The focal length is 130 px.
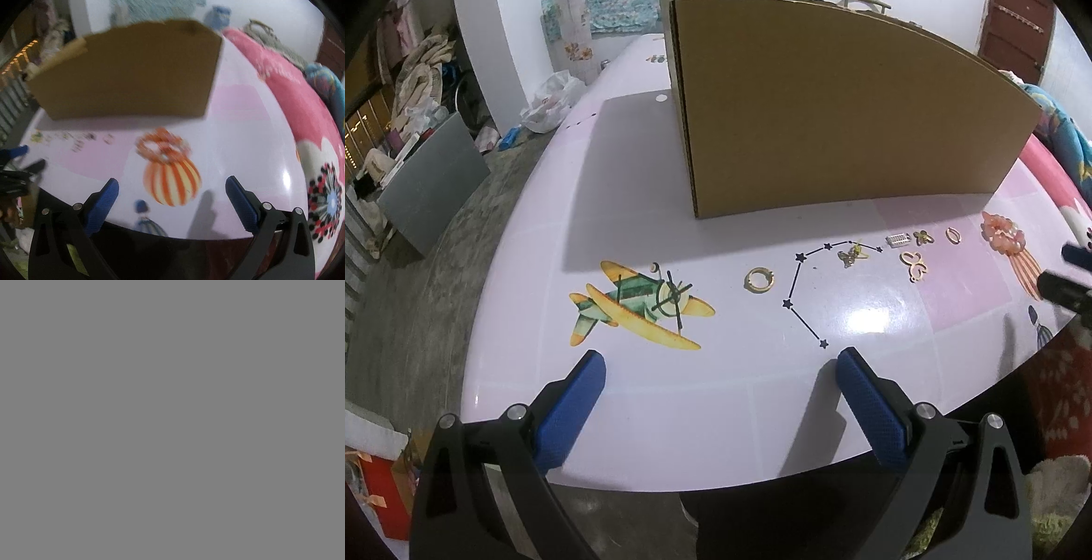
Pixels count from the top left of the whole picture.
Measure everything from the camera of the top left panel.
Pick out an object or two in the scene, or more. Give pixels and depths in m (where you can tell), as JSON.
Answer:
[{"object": "cardboard box", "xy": [129, 75], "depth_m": 0.123}, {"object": "pink flowered blanket", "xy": [302, 112]}]

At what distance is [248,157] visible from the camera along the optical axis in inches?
5.54

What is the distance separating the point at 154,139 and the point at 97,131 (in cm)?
9.0

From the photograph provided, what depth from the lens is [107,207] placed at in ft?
0.271

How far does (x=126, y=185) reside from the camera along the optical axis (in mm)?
136

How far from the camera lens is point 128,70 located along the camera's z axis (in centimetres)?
11.7

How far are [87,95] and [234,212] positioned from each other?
0.744 ft

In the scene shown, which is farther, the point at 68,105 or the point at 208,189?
the point at 68,105

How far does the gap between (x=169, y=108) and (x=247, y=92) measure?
15.3cm

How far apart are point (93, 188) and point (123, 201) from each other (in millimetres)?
43

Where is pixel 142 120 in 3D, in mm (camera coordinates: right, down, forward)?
(-40, -30, 182)

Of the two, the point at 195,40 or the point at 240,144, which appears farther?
the point at 240,144

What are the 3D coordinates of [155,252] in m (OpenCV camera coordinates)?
(-0.015, 0.110, 0.097)

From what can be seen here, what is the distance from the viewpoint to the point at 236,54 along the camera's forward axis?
0.309m

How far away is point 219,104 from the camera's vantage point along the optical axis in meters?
0.194

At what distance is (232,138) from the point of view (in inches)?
6.27

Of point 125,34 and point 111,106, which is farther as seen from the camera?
point 111,106

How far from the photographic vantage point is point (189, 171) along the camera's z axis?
142mm
